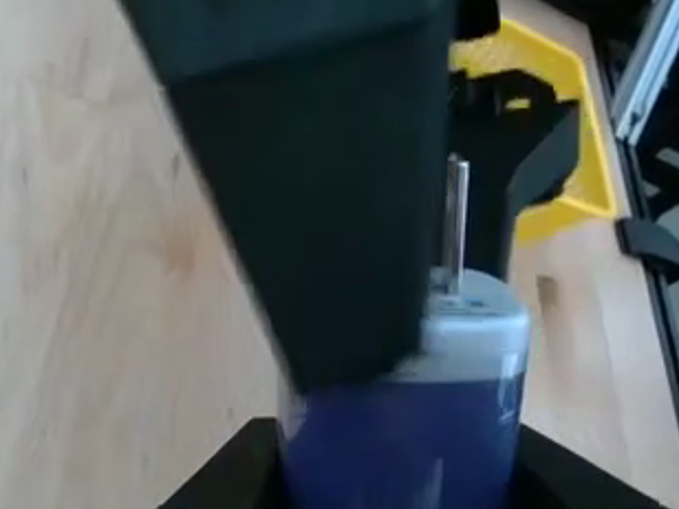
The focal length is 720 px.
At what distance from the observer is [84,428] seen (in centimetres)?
23.3

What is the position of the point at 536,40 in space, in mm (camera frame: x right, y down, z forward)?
(106, -114, 399)

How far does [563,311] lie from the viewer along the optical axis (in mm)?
385

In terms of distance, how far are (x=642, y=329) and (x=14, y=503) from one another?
1.121 ft

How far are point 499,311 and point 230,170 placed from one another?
0.034 metres

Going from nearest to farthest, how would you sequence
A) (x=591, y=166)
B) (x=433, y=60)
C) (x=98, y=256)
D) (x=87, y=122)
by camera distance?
(x=433, y=60) → (x=98, y=256) → (x=87, y=122) → (x=591, y=166)

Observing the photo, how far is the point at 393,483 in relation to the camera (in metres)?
0.081

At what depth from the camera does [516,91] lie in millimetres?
176

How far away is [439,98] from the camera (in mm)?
68

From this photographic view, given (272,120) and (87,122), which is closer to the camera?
(272,120)

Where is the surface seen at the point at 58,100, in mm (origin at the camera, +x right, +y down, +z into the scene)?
(-114, -62, 291)

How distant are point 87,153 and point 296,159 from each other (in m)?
0.240

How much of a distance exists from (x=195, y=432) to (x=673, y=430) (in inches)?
10.56

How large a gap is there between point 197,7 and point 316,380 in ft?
0.124

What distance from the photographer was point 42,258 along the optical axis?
0.254 meters

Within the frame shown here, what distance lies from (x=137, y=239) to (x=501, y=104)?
6.35 inches

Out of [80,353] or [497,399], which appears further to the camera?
[80,353]

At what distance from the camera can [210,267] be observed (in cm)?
28.8

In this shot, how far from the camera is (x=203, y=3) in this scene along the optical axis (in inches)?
2.62

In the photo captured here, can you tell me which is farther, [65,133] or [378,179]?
[65,133]

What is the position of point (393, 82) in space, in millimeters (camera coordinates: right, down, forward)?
(5, -15, 66)

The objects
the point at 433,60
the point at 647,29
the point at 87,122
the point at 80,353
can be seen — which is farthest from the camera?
the point at 647,29

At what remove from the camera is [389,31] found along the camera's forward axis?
65 mm
